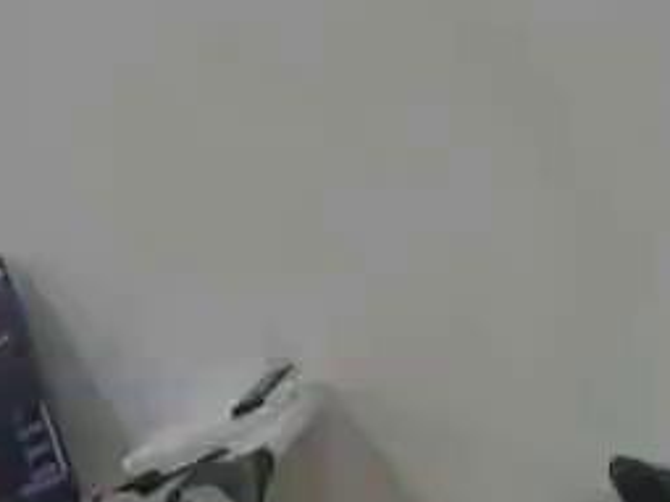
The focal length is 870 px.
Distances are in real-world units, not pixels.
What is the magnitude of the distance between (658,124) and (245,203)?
35.9 cm

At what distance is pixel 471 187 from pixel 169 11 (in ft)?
0.998

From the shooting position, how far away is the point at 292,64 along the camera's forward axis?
0.741 metres

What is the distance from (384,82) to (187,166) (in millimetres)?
200

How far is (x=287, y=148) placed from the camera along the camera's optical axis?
76.2 centimetres

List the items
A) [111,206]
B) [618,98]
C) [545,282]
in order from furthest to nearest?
[111,206] → [545,282] → [618,98]

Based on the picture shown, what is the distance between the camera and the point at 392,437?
2.615 ft

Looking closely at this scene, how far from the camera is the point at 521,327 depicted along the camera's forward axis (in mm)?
735

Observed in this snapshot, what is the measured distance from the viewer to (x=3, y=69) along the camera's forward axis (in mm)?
830

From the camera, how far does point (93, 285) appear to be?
854mm

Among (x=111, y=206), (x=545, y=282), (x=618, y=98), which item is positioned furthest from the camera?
(x=111, y=206)

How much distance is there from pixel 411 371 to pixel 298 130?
0.774ft

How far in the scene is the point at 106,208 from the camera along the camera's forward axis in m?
0.831

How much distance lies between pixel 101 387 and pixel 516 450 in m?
0.411

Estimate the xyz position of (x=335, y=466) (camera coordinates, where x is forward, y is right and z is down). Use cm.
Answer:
(82.1, 0.2, 20.4)

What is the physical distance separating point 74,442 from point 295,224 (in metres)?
0.340

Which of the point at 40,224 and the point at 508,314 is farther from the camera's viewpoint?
the point at 40,224

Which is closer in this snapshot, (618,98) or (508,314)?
(618,98)

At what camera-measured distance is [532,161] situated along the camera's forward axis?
0.696m

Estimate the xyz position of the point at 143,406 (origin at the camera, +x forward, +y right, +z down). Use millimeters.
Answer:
(868, -186, 153)

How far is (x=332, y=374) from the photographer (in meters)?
0.800

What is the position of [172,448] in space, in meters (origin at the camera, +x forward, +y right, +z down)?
(0.776, -0.142, 0.174)

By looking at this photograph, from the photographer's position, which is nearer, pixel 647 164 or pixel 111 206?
pixel 647 164
